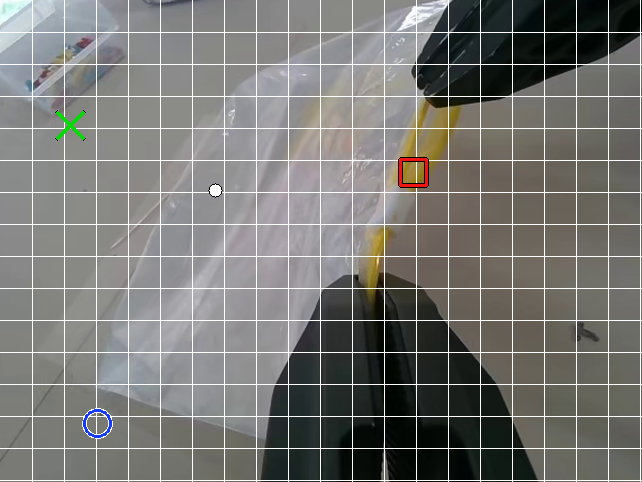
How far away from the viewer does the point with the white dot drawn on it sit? 24.6 cm
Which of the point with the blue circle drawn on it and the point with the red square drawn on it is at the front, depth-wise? the point with the red square drawn on it
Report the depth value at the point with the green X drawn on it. 35.8 cm
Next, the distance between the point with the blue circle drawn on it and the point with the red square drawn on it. 16.7 cm
